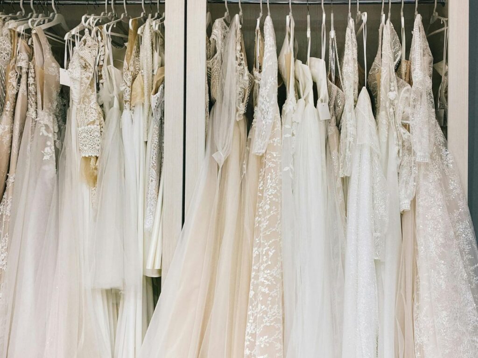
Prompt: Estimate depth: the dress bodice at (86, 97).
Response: 8.7 feet

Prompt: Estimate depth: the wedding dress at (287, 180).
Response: 8.2 feet

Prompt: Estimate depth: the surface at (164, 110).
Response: 8.6 feet

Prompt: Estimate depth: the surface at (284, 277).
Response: 8.0 feet

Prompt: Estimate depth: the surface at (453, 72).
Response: 8.5 feet

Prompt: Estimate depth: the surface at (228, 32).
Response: 8.9 feet

